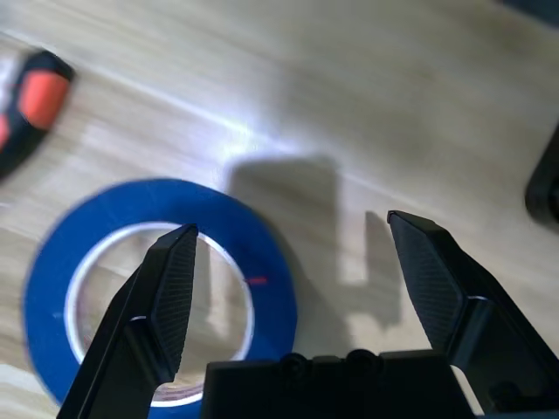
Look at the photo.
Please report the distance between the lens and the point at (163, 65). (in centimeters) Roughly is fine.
16 cm
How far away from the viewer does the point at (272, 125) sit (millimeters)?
162 mm
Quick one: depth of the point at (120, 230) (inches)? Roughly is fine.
6 in
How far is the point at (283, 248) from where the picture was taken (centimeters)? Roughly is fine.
16 cm
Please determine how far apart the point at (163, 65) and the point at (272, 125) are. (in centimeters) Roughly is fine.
6 cm
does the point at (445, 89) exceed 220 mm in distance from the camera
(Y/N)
N
